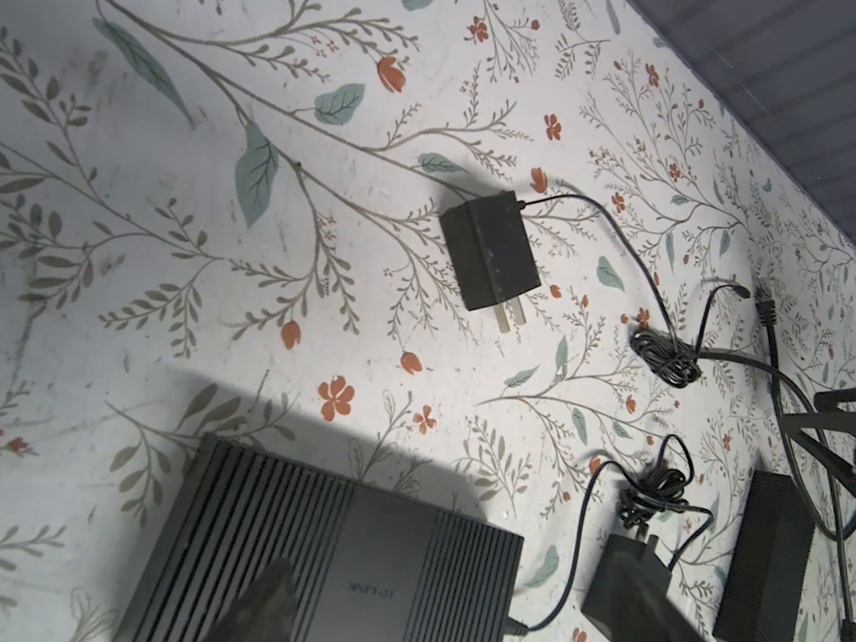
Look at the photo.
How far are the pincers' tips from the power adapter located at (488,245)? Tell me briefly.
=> Approximately 151 mm.
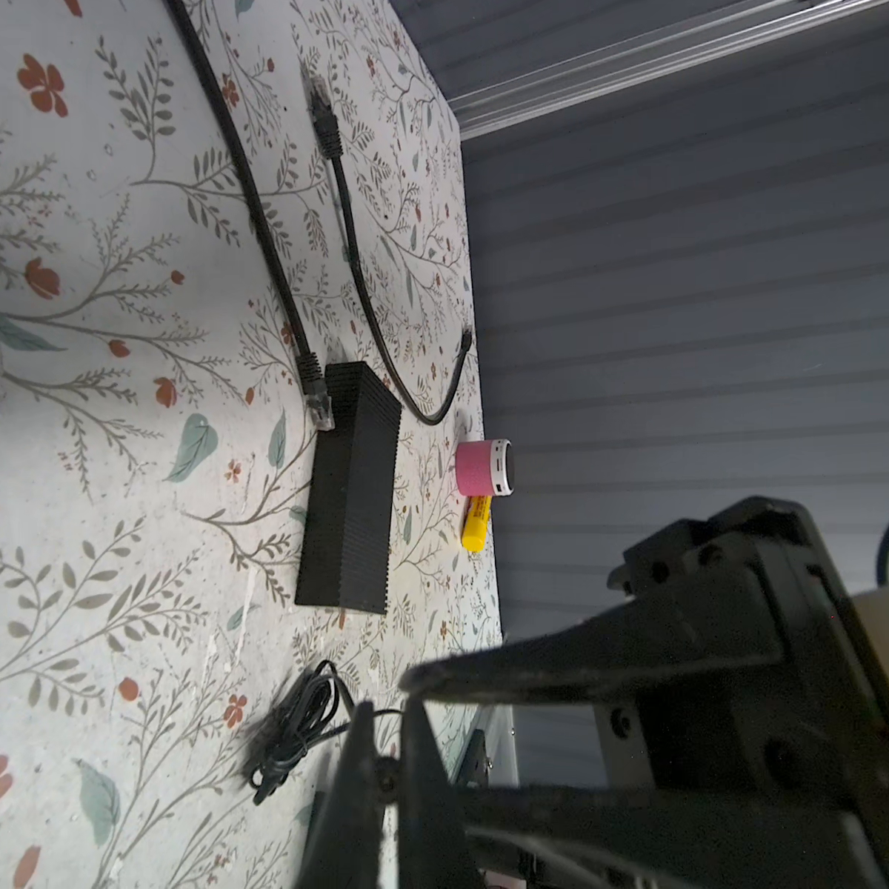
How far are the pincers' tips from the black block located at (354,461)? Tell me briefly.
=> Approximately 206 mm.
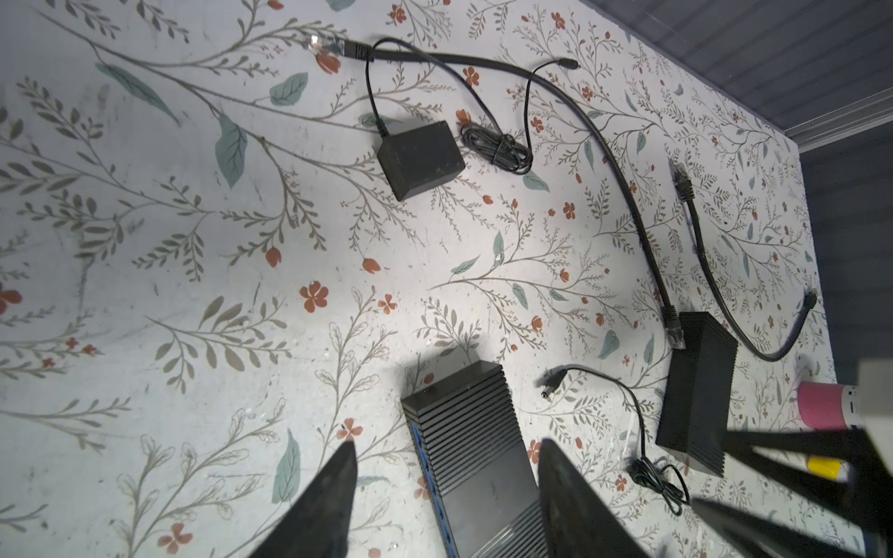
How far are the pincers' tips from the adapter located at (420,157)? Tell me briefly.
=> Approximately 170 mm.
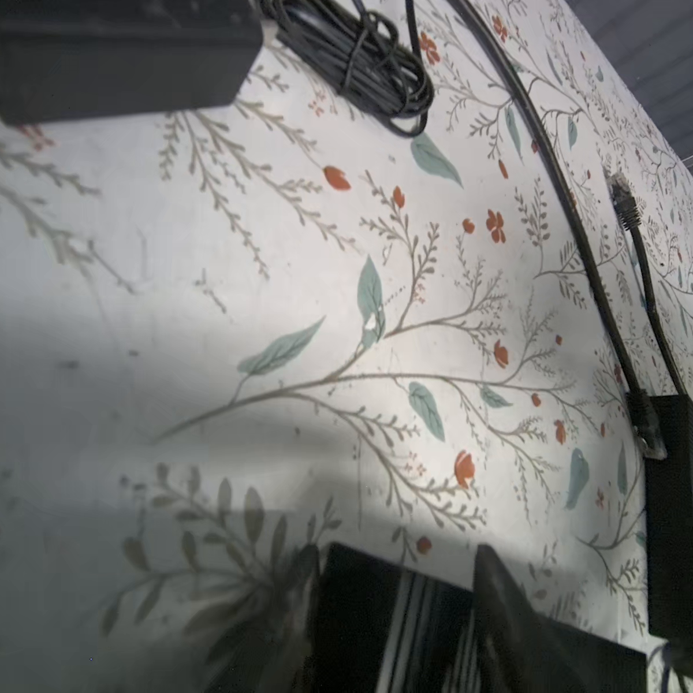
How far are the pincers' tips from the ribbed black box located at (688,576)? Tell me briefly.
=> Approximately 222 mm.
